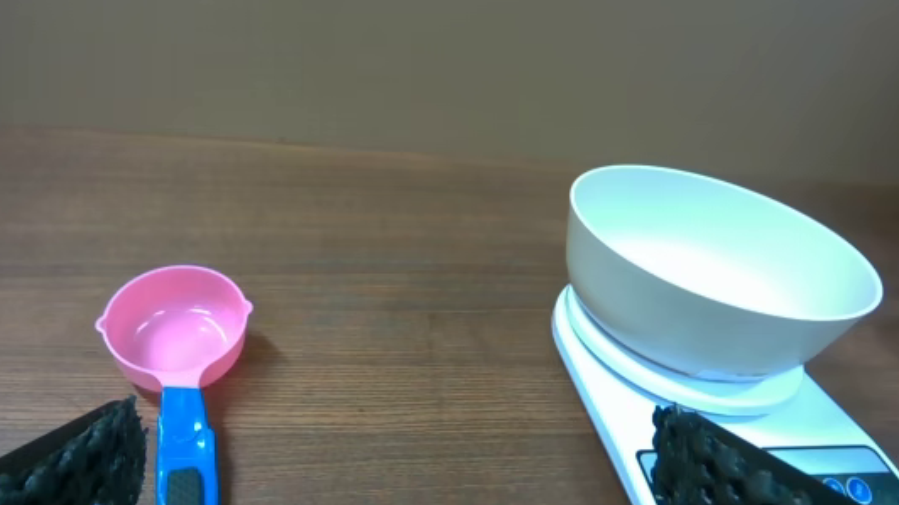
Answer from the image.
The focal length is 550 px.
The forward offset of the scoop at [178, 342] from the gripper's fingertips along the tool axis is 190 mm.
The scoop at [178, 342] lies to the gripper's left.
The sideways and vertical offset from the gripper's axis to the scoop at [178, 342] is 136 mm to the left and 121 mm down.
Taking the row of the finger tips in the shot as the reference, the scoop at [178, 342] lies above it.
